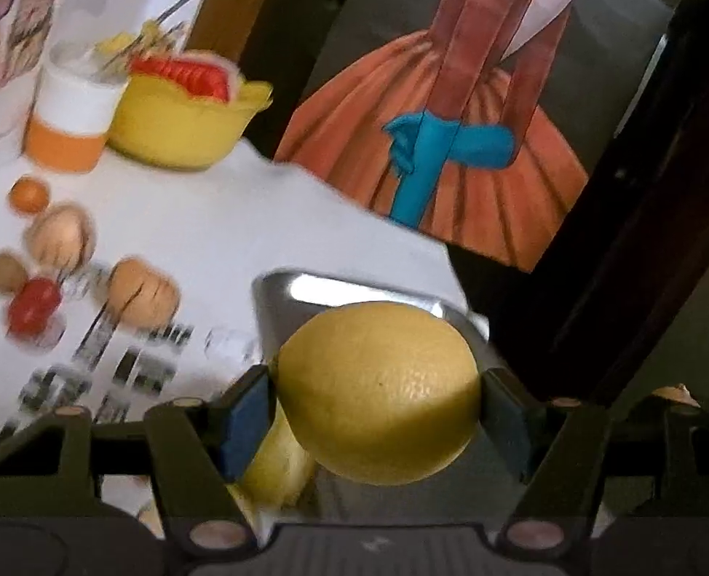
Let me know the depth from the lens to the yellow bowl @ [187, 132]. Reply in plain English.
About 51.1 centimeters from the camera.
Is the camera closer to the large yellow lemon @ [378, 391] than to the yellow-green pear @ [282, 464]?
yes
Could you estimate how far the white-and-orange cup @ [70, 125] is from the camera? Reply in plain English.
That's 41.3 centimeters.
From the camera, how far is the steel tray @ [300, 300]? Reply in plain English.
It's about 44.1 centimeters away.
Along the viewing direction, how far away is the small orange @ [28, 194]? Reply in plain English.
Approximately 35.3 centimeters.
